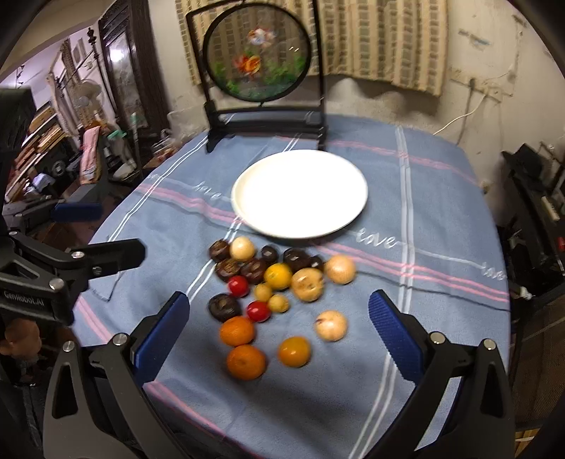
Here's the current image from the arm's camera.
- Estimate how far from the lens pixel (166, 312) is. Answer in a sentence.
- Measured from the camera, pixel (166, 312) is 3.3 in away.
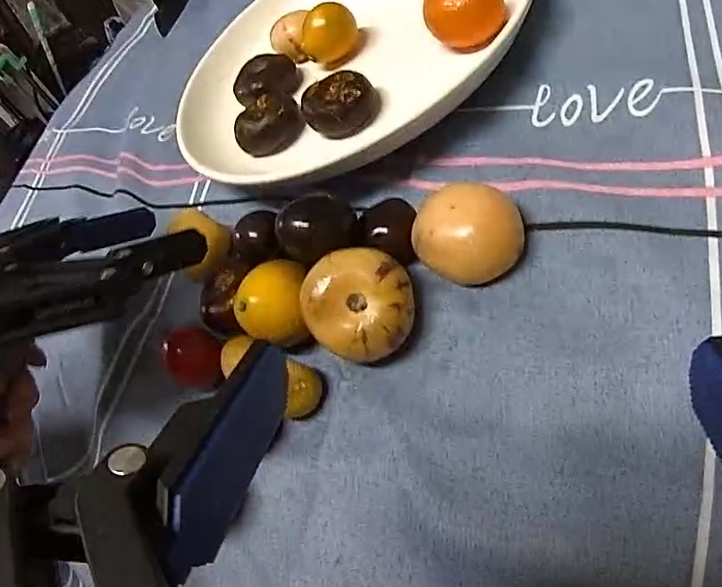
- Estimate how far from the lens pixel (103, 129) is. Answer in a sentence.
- Measured from the camera, pixel (103, 129) is 19.7 in away.
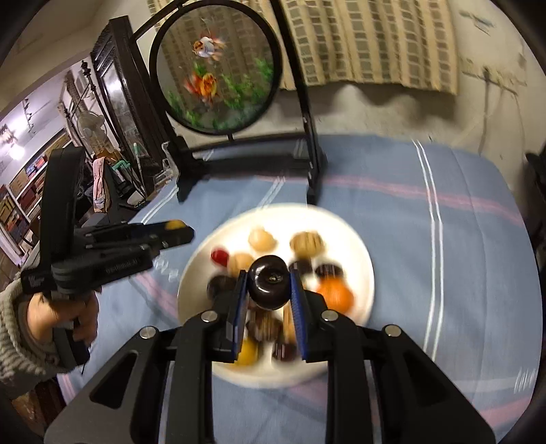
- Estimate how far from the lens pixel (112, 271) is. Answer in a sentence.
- Measured from the camera, pixel (112, 271) is 4.3 in away.
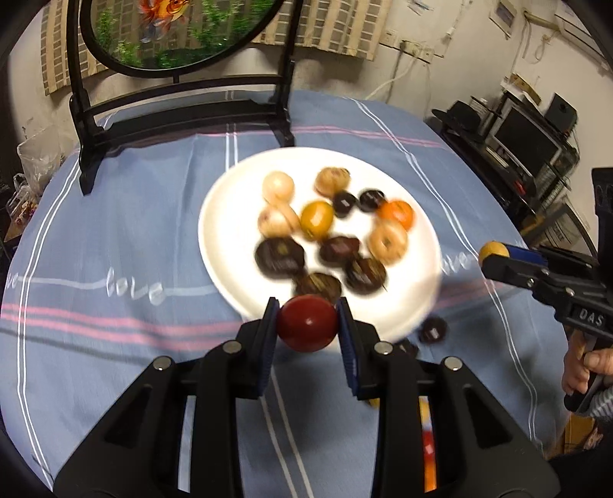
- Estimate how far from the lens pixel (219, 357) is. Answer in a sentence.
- Measured from the camera, pixel (219, 357) is 2.9 in away.
